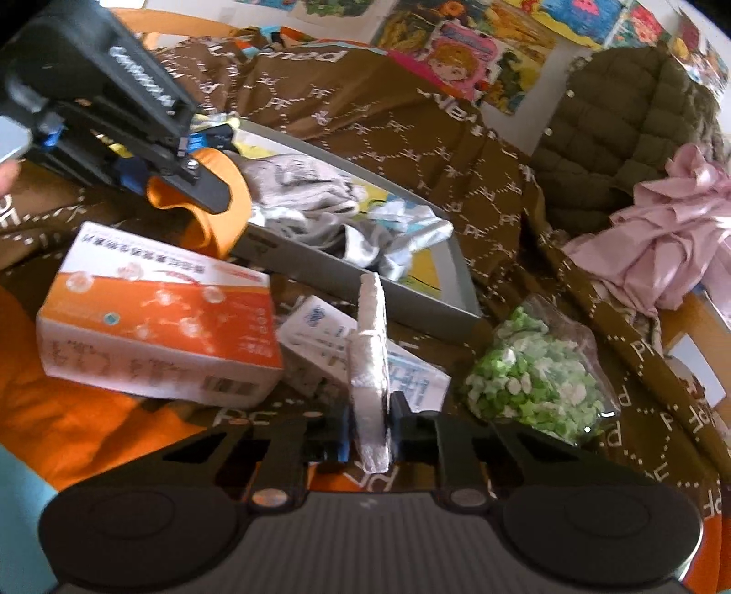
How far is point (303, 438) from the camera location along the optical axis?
0.265 ft

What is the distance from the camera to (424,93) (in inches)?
22.83

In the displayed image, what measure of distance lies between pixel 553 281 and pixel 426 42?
0.901 meters

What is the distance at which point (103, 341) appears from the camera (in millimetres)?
113

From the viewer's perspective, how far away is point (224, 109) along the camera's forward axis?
440 mm

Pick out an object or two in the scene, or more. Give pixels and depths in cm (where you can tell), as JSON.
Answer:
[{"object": "flat white plush", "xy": [369, 361]}, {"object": "smaller white box", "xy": [320, 334], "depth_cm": 21.2}]

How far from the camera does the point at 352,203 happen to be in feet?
0.994

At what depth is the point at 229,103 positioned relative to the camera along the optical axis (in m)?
0.446

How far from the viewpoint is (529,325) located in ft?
0.878

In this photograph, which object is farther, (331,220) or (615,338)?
(615,338)

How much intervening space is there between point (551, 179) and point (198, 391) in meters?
0.818

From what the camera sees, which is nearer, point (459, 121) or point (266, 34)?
point (459, 121)

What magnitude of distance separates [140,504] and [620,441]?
0.337 metres

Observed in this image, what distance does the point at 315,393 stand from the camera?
7.95 inches

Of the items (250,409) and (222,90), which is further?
(222,90)

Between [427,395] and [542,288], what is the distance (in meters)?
0.335

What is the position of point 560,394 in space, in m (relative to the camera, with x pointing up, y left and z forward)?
(-0.058, -0.145, 0.224)

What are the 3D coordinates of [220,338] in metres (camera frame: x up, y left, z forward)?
(-0.010, 0.073, 0.155)
